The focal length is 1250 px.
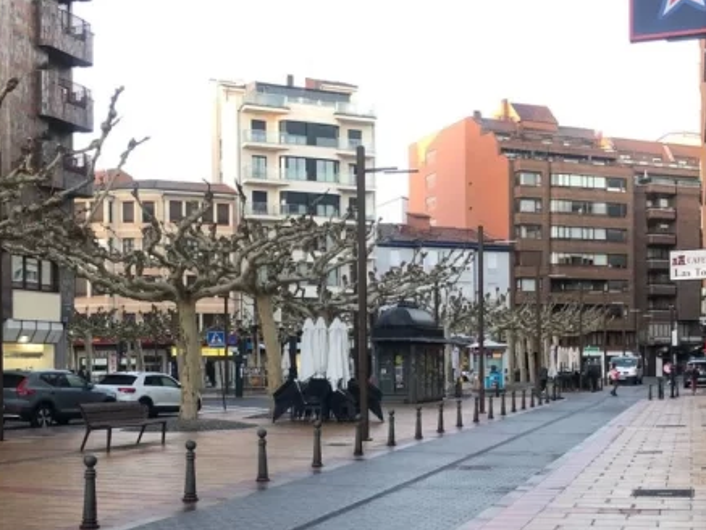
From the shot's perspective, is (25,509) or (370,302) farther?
(370,302)

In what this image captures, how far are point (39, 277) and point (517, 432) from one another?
31255 mm

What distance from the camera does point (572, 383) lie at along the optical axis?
224 feet

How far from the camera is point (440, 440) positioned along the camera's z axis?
2727 cm

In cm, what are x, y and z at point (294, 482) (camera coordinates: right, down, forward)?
(-84, 314, 1811)

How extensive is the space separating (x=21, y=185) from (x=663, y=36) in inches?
390

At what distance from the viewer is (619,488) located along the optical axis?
16.6 m

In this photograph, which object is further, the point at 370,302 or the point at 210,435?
the point at 370,302

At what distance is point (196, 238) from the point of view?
116 feet

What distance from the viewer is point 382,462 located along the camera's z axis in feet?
70.4

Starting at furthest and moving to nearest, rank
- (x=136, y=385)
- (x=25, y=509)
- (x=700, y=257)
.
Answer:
(x=136, y=385) > (x=700, y=257) > (x=25, y=509)

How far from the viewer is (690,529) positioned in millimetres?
12646

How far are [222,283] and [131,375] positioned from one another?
847 cm

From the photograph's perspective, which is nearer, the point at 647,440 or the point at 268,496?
the point at 268,496

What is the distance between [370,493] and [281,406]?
18173 millimetres

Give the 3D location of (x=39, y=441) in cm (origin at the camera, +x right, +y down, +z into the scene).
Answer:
(-687, 388, 2771)

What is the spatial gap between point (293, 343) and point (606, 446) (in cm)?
1896

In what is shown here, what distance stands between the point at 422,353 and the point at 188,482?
98.6ft

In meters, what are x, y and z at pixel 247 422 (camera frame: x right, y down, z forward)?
(-2.87, 4.31, 34.31)

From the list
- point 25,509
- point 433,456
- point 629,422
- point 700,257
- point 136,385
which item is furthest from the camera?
point 136,385

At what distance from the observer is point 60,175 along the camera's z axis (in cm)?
5457

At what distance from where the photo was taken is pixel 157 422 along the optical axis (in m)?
32.7

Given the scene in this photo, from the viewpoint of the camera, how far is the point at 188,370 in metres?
32.0
